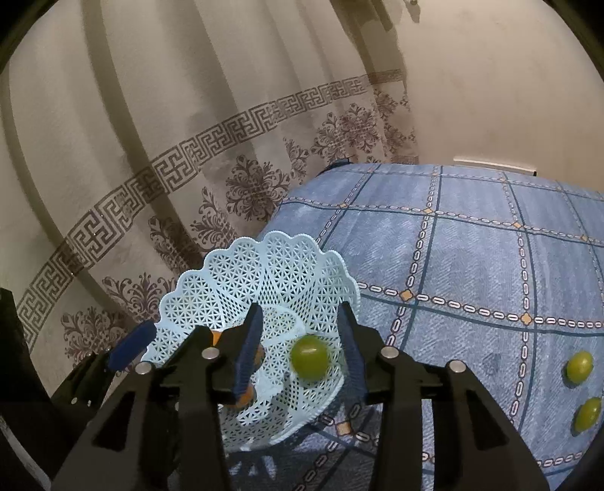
- Answer this for the image: pixel (x=479, y=362) closer to the camera than pixel (x=485, y=143)? Answer yes or no.
- Yes
- Give me the direct distance from pixel (x=350, y=52) to pixel (x=138, y=164).
- 0.56 m
- the depth at pixel (x=350, y=52)?
- 0.43 m
